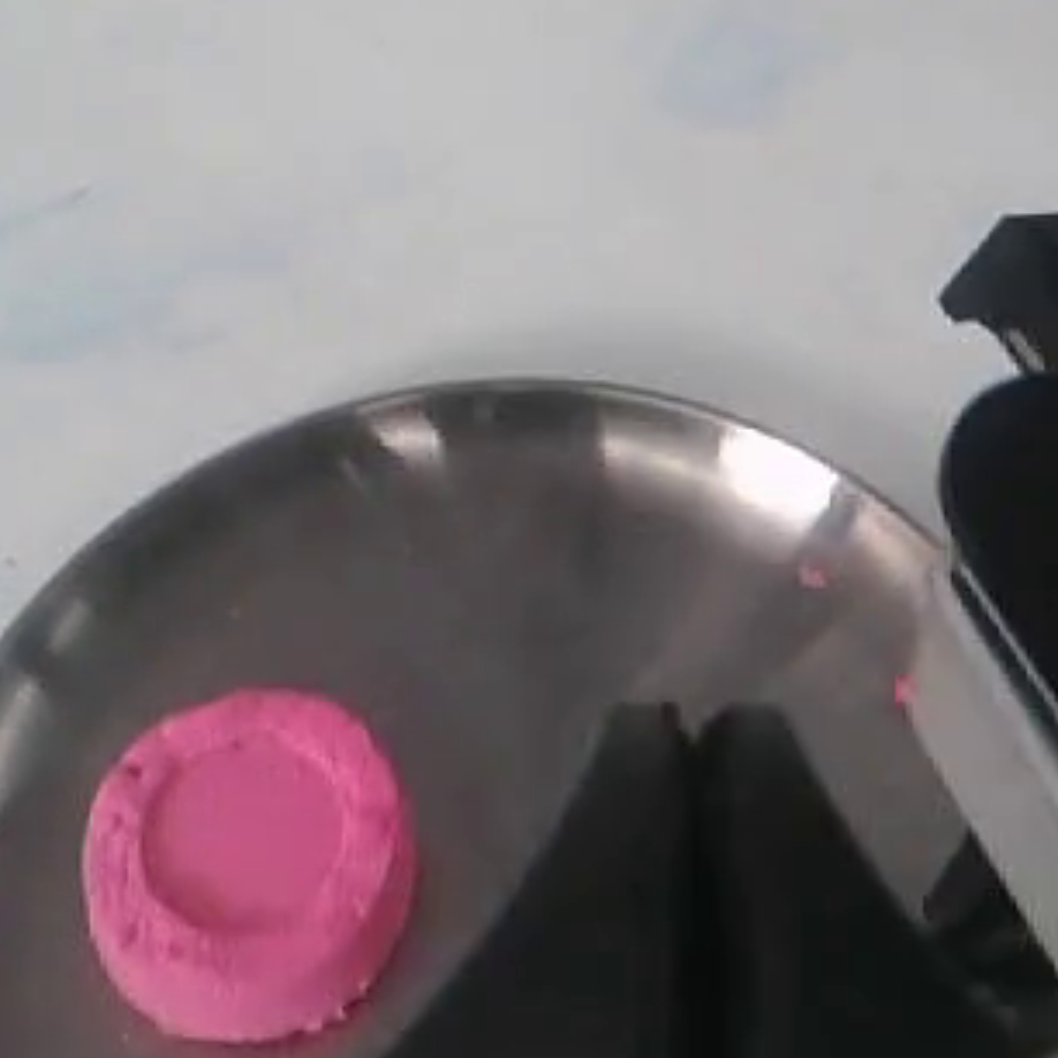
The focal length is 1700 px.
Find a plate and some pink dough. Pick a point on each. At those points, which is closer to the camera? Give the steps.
Plate: pixel (485, 565), depth ≈ 42.7 cm
Pink dough: pixel (247, 848), depth ≈ 35.0 cm
Comparison: 35.0 < 42.7
Closer to the camera: pink dough
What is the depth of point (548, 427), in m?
0.45
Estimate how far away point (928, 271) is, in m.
0.50
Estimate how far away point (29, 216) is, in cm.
48.8
